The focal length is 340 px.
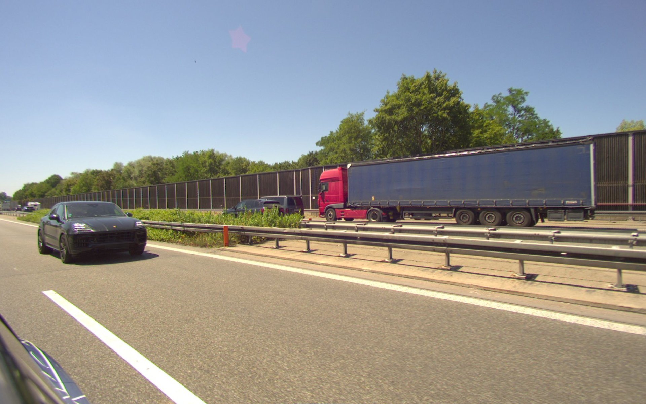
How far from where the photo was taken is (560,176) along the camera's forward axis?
15626 millimetres

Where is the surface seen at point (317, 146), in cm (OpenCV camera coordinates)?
(-7, -719, 4574)

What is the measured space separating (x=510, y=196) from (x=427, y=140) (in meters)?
15.5

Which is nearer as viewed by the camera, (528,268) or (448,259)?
(528,268)

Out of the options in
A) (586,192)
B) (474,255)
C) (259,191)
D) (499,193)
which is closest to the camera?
(474,255)

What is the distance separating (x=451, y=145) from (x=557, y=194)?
1507 centimetres

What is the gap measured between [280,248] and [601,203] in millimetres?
14173

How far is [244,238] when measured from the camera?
10.9 m

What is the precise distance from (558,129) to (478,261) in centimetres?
4668

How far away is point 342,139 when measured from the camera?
37.2 meters

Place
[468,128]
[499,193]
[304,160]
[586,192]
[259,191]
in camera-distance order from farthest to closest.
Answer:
1. [304,160]
2. [259,191]
3. [468,128]
4. [499,193]
5. [586,192]

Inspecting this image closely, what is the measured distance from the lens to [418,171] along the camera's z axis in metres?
20.3

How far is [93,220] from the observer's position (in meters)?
12.1

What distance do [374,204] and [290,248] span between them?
14526 millimetres

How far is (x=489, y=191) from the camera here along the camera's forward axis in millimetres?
17698

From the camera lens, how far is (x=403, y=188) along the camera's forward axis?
2089cm

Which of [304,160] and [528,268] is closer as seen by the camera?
[528,268]

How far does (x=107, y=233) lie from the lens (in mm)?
11938

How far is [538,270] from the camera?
6.35m

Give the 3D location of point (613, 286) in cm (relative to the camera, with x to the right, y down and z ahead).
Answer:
(459, 129, 522)

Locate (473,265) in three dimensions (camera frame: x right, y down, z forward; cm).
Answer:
(332, 133, 718)

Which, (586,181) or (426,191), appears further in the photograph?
(426,191)

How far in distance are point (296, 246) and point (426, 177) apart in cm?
1176
